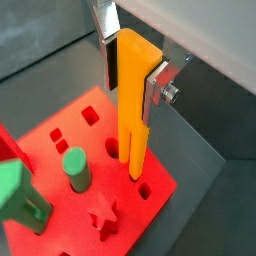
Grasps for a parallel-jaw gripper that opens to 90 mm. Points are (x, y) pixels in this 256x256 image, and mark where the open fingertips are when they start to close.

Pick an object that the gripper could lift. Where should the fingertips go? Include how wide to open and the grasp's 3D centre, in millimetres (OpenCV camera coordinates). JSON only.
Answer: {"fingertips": [[61, 184], [95, 160]], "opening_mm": 55, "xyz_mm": [-70, 51, 237]}

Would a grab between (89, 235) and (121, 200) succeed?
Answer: Yes

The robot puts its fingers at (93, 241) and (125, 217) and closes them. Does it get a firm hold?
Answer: Yes

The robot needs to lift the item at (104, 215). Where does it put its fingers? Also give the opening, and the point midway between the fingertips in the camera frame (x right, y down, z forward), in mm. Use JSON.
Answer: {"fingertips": [[84, 228], [124, 207]], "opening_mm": 56, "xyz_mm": [-26, 91, 210]}

